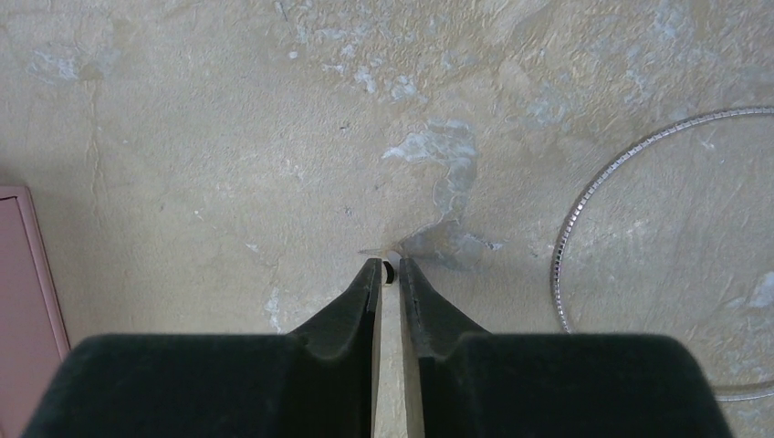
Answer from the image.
The gap from the gripper tips to the pink jewelry box located at <33, 338> is around 17.4 cm.
